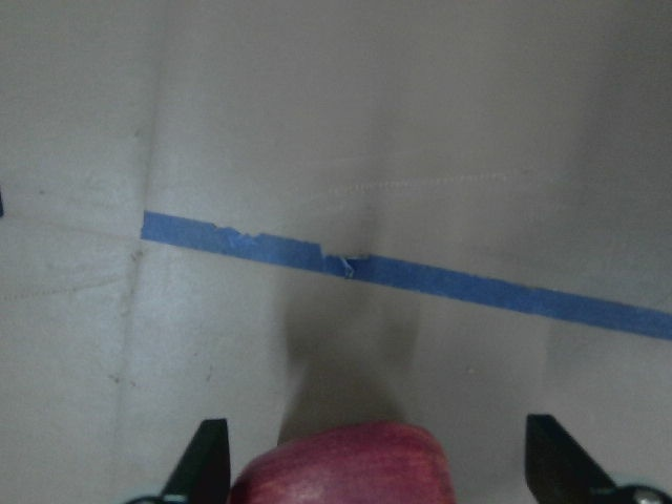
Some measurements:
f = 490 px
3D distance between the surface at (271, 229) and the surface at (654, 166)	11.9 cm
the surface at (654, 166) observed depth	14.7 cm
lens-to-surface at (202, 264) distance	16.0 cm
